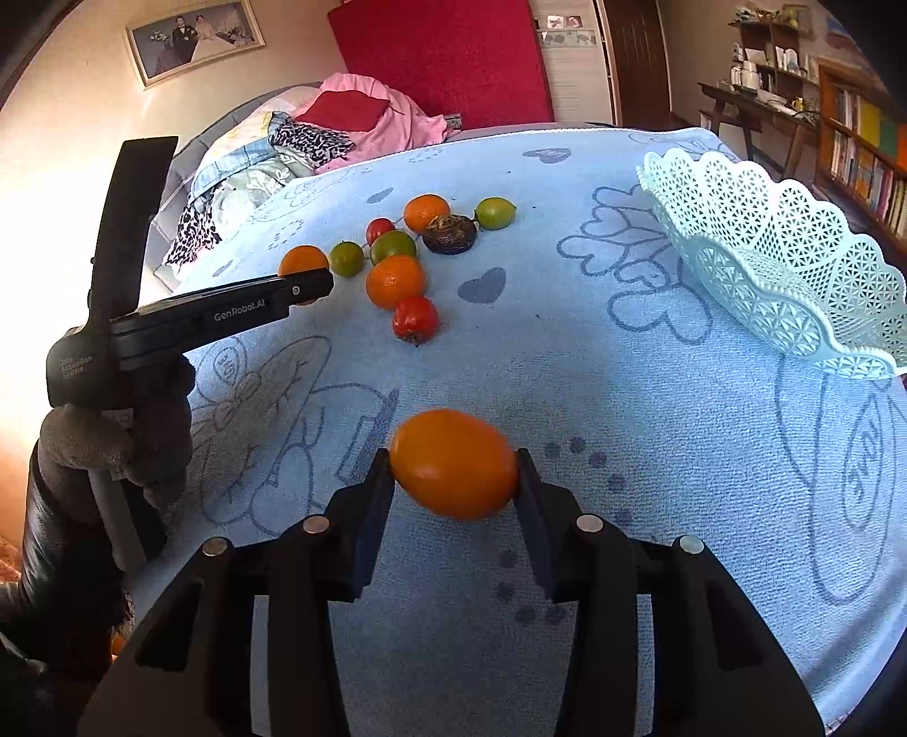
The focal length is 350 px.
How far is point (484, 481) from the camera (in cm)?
10.0
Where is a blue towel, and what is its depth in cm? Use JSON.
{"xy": [581, 336], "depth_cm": 17.4}
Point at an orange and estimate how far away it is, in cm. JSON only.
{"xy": [452, 461], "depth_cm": 10.1}
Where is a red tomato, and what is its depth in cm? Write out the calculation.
Pixel: (417, 321)
Edges: (395, 309), (437, 330)
Apparent size = sqrt((437 - 395)^2 + (330 - 309)^2) = 47 px
Actual size ≈ 2.7 cm
Distance from the camera = focal length * actual size / apparent size = 350 * 2.7 / 47 = 20.1 cm
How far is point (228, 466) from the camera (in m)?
0.181
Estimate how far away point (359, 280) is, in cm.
26.6
